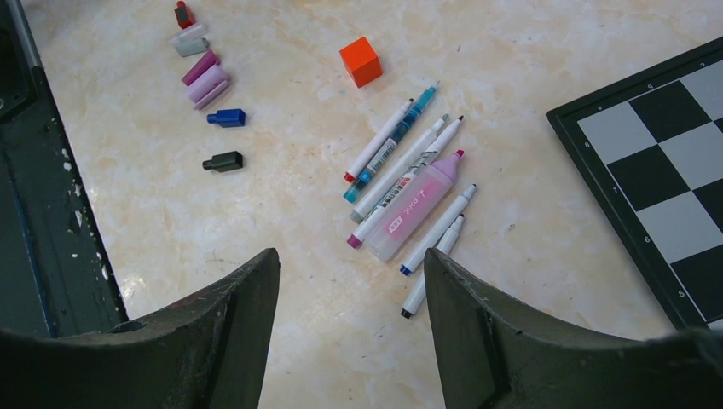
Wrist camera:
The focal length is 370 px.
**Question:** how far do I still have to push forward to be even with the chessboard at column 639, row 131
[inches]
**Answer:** Approximately 4.6 in.

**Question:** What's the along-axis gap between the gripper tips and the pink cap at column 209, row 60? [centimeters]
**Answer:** 25.5 cm along the approach axis.

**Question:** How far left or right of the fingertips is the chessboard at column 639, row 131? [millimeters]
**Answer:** 191 mm to the right, roughly.

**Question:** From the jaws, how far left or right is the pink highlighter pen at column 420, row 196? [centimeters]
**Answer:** 4.8 cm to the right, roughly.

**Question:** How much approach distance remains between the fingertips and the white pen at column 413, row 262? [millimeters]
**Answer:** 61 mm from the fingertips.

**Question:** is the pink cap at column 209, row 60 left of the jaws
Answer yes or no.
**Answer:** Yes

